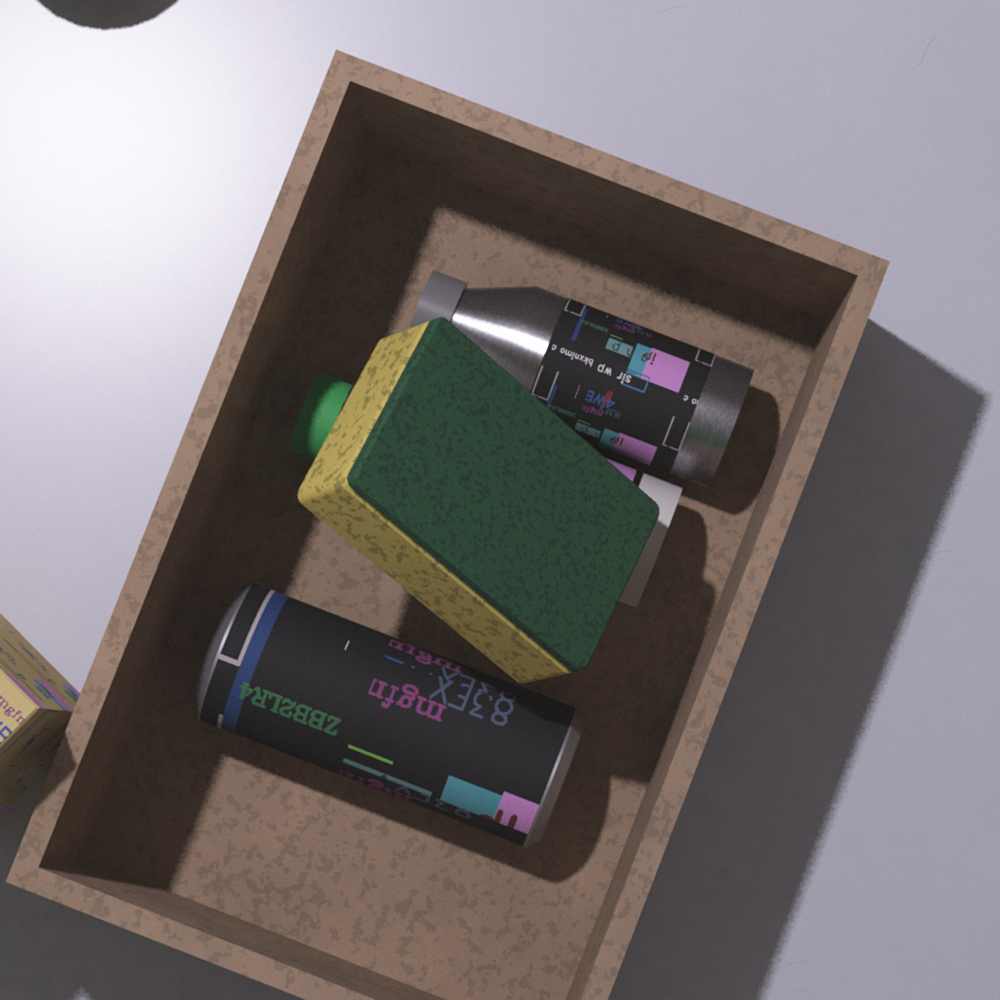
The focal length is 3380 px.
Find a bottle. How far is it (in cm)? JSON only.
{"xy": [602, 372], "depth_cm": 120.5}
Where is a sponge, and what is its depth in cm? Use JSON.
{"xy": [480, 502], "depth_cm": 112.6}
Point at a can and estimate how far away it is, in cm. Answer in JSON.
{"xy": [387, 713], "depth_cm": 118.9}
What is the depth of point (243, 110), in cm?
126.3
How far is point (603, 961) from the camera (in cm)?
111.9
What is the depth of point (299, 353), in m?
1.253
